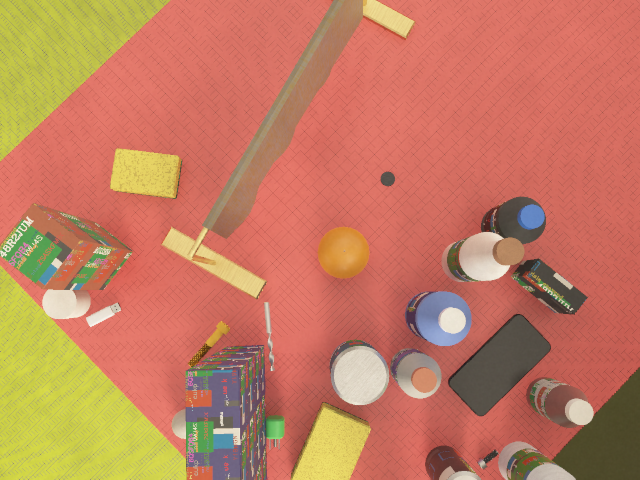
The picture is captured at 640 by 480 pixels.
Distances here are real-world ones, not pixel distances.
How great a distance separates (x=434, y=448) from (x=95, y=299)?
52.9 cm

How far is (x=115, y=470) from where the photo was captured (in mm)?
1664

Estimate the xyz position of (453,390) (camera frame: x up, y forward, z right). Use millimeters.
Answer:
(-213, 882, 189)

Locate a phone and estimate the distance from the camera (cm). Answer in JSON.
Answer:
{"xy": [499, 364], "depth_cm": 88.4}

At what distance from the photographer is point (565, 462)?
125.4 cm

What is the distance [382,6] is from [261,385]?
0.575 metres

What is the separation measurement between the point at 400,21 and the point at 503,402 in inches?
22.61

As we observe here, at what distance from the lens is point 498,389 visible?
2.891 feet

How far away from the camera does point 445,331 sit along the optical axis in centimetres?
75.2

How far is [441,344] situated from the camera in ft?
2.552

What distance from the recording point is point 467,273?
0.780 m

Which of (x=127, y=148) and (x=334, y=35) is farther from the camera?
(x=127, y=148)

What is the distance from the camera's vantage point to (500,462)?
0.870 metres

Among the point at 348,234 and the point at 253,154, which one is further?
the point at 348,234

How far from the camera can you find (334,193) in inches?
35.93

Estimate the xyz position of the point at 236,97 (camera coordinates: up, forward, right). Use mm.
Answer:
(212, 924, -124)

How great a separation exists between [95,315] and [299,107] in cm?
41.4

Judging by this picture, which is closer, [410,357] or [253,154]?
[253,154]

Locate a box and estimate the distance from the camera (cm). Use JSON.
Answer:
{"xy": [549, 287], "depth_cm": 83.2}
